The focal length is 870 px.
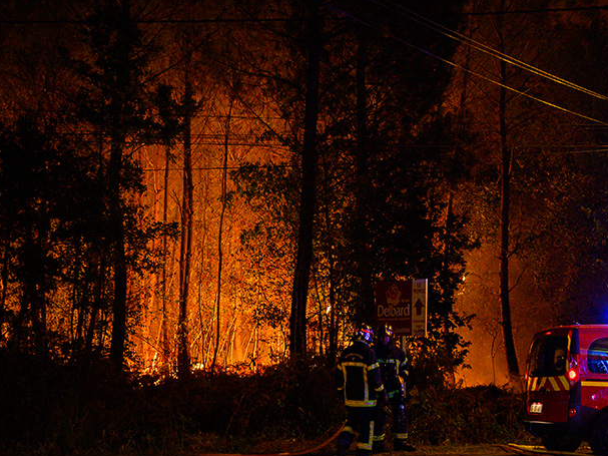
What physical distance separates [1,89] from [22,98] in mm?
537

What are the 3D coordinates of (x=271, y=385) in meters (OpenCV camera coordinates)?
(-0.49, 2.45, 13.75)

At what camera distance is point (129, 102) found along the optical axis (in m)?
17.9

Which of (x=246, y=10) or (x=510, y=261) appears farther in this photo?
(x=510, y=261)

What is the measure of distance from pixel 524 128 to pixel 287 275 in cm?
985

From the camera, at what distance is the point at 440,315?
850 inches

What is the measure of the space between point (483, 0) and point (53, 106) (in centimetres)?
1273

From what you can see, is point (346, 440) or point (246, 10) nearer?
point (346, 440)

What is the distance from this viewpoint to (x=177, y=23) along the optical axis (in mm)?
21189

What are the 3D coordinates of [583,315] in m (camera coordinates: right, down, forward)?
(9.25, 2.90, 28.19)

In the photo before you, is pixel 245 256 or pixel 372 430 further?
pixel 245 256

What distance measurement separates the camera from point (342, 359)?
1163cm

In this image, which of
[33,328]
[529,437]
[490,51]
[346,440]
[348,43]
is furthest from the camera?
[490,51]

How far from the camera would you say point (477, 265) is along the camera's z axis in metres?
29.0

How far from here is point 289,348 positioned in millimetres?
18258

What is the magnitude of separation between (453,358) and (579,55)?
38.1 ft

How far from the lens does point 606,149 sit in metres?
26.0

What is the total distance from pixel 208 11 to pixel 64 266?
761 centimetres

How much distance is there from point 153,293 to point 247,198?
229 inches

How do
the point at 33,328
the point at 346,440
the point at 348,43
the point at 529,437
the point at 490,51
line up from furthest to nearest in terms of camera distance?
the point at 490,51 → the point at 348,43 → the point at 33,328 → the point at 529,437 → the point at 346,440

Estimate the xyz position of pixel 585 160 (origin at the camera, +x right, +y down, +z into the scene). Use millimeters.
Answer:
(8872, -2112, 26719)

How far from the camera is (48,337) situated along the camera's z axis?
16691mm

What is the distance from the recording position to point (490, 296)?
28889mm
